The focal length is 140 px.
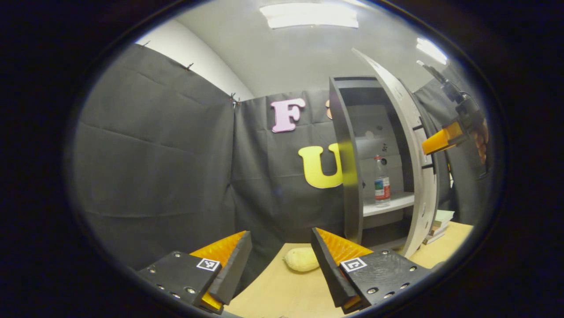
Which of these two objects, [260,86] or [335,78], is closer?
[335,78]

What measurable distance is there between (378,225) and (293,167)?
687mm

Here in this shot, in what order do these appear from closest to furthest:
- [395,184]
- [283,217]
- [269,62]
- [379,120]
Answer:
[395,184], [379,120], [283,217], [269,62]

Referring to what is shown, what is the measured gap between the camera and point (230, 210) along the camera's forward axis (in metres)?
0.953

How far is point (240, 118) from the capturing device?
3.916ft

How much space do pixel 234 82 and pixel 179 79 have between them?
56.93 inches

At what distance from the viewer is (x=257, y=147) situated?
104.4 cm

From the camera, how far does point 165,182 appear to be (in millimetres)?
557

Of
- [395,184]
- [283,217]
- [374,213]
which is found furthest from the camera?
[283,217]

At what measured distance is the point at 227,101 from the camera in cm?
120.0

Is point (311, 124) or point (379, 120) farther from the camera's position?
point (311, 124)

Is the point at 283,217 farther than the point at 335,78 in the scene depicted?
Yes

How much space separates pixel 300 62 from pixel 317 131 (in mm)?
1709

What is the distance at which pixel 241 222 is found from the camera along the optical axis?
943mm

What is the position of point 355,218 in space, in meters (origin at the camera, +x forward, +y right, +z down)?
(0.420, 0.268, 0.239)

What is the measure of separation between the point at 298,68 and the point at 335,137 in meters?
1.816

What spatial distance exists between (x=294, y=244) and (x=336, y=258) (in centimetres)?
98.9

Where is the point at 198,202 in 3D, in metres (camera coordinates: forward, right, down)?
(0.726, -0.507, 0.295)

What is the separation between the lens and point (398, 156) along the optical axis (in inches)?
24.00

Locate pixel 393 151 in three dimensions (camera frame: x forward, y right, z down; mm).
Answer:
(629, 650, -59)

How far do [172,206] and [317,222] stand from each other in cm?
88.4

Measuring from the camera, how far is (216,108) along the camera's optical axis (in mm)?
1038

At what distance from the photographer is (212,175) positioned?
89.5 cm
